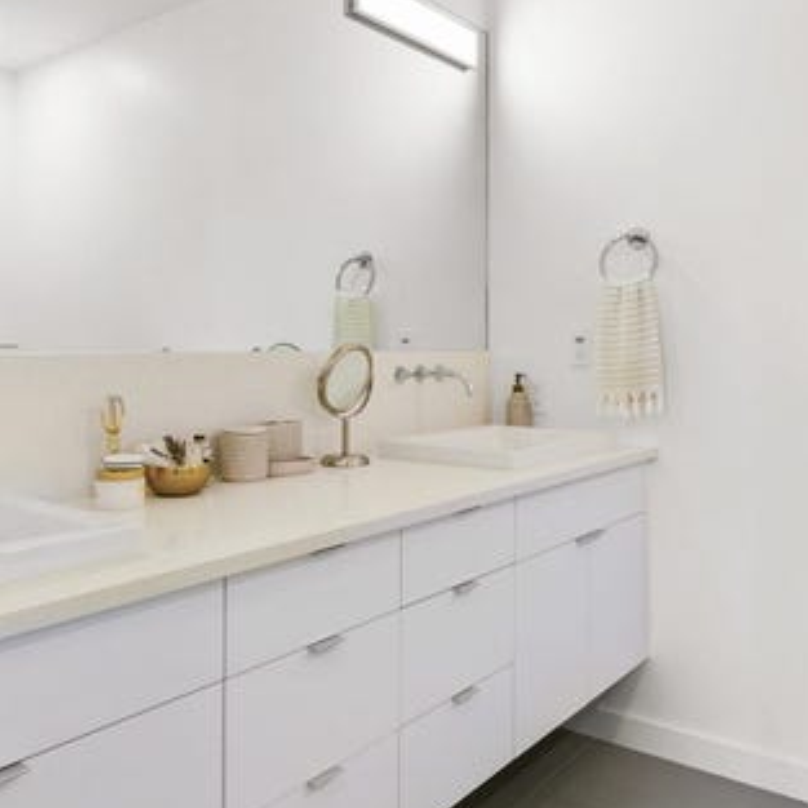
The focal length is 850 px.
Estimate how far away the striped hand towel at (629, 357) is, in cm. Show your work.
Opposite edges: (623, 282), (635, 417)
Real size: about 37.5 cm
Apparent size = sqrt((635 - 623)^2 + (417 - 282)^2) = 136 px
Distance = focal length * real size / apparent size = 850 * 37.5 / 136 = 234.4 cm
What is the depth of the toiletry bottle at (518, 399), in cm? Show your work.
Opposite edges: (520, 371), (519, 427)
Real size: about 17.1 cm
Apparent size = sqrt((520 - 519)^2 + (427 - 371)^2) = 56 px
Distance = focal length * real size / apparent size = 850 * 17.1 / 56 = 259.6 cm
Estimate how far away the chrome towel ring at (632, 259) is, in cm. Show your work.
Opposite edges: (597, 256), (660, 256)
Real size: about 18.1 cm
Apparent size = 660 - 597 = 63 px
Distance = focal length * real size / apparent size = 850 * 18.1 / 63 = 244.2 cm
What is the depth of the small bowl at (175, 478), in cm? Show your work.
Opposite edges: (146, 480), (212, 476)
Real size: about 13.0 cm
Apparent size = sqrt((212 - 146)^2 + (480 - 476)^2) = 66 px
Distance = focal length * real size / apparent size = 850 * 13.0 / 66 = 167.4 cm
